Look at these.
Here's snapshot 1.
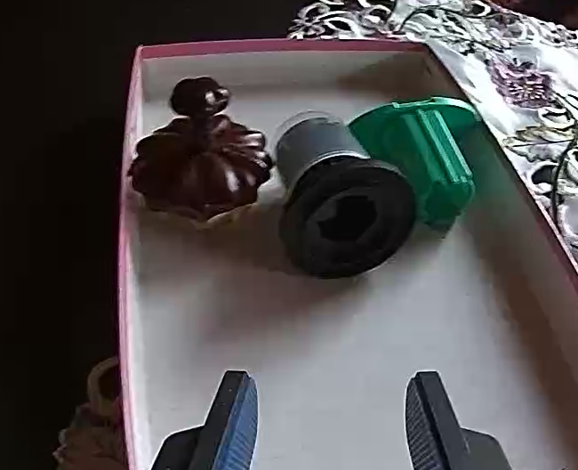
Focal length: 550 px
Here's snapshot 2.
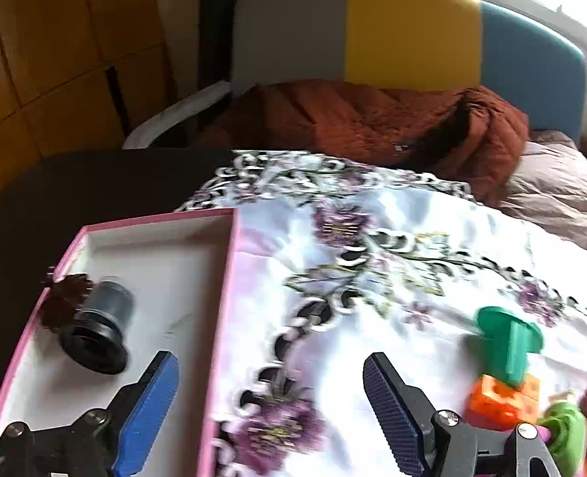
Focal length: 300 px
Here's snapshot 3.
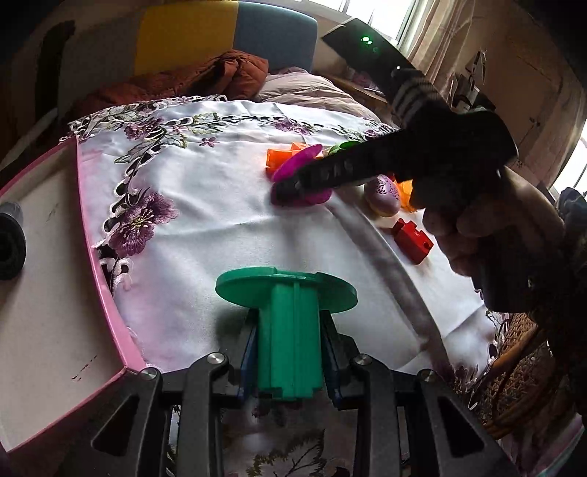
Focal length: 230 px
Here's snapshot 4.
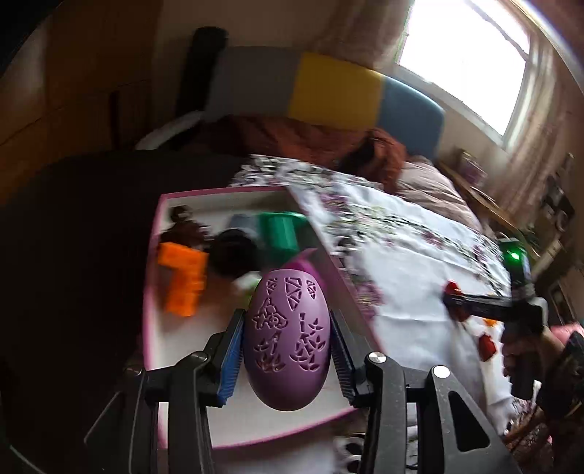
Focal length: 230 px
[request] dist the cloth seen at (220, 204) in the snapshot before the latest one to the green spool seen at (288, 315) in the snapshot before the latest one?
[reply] Measured point to point, the cloth seen at (220, 204) in the snapshot before the latest one and the green spool seen at (288, 315) in the snapshot before the latest one are 11.4 cm apart.
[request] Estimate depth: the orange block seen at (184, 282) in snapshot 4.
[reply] The orange block seen at (184, 282) in snapshot 4 has a depth from the camera of 18.0 cm.
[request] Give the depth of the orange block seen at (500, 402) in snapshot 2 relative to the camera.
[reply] From where the picture was taken, the orange block seen at (500, 402) in snapshot 2 is about 14.7 cm away.
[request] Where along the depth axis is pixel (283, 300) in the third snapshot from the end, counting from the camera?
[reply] The distance from the camera to pixel (283, 300) in the third snapshot from the end is 24.4 cm.
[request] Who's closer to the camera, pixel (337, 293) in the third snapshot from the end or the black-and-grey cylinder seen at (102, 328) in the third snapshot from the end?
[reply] Of pixel (337, 293) in the third snapshot from the end and the black-and-grey cylinder seen at (102, 328) in the third snapshot from the end, the one in front from the camera's view is the black-and-grey cylinder seen at (102, 328) in the third snapshot from the end.
